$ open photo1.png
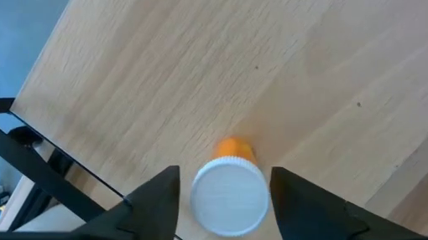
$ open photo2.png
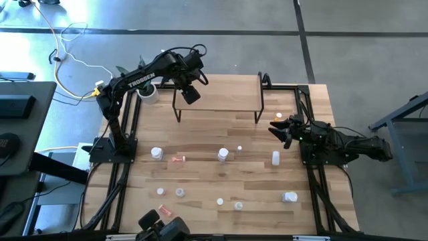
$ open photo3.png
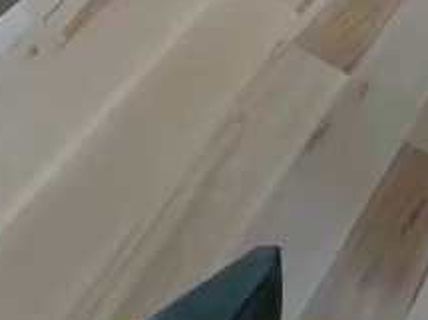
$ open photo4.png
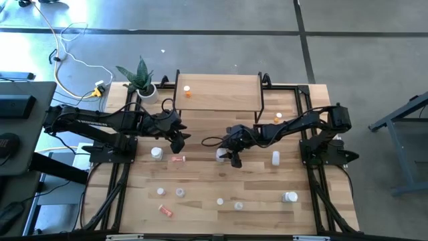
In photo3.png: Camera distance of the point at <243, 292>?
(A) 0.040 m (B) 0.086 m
B
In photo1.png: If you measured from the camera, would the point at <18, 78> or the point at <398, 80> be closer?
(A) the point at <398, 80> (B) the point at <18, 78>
A
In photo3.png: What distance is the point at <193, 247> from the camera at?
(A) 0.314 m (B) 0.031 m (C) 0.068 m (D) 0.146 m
A
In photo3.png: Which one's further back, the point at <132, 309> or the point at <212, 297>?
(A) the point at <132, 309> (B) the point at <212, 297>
A
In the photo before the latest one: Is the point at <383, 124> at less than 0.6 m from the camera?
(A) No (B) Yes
B
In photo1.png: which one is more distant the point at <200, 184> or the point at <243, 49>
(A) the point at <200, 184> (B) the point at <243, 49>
B
